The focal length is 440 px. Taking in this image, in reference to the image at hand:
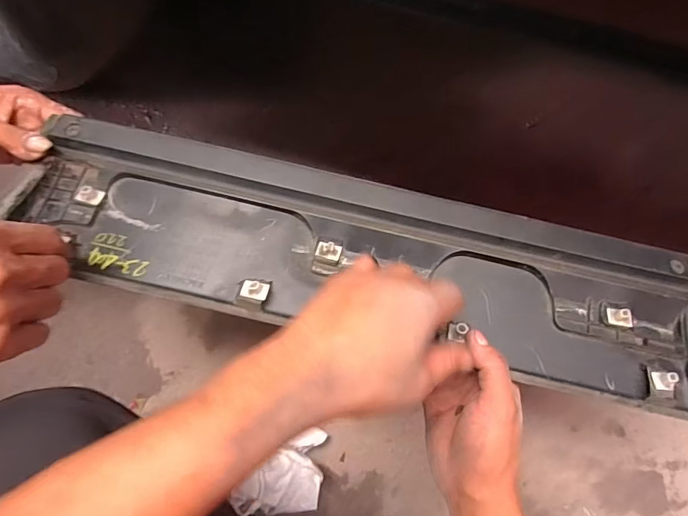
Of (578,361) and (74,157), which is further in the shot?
(74,157)

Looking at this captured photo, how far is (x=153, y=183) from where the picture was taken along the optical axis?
0.407 m

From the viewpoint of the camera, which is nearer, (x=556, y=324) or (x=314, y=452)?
(x=556, y=324)

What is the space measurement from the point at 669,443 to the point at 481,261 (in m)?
0.426

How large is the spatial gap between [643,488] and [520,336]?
1.215 feet

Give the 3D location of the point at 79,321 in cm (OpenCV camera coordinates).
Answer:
(-39.5, 9.6, 69.1)

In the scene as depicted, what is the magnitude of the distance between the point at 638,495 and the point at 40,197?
2.435 feet

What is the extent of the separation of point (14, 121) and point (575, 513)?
2.444 feet

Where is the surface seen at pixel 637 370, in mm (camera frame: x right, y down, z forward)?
(243, 93, 347)

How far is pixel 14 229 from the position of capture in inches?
11.57

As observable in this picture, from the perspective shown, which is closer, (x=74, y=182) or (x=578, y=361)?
(x=578, y=361)

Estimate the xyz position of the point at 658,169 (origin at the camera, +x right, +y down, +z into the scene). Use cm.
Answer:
(46.7, -13.2, 62.0)

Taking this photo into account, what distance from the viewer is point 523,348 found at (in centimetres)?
35.5

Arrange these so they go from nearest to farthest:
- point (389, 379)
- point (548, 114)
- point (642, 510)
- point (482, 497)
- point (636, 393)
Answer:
1. point (389, 379)
2. point (482, 497)
3. point (636, 393)
4. point (642, 510)
5. point (548, 114)

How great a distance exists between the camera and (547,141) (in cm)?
67.6

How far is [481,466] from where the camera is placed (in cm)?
29.9

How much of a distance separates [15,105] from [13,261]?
211 mm

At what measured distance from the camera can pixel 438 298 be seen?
0.269 meters

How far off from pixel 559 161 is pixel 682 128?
0.164 m

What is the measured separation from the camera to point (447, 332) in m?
0.344

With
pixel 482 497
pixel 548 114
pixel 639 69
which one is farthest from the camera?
pixel 548 114

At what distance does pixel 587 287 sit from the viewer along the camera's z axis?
365mm

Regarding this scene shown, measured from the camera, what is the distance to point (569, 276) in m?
0.366
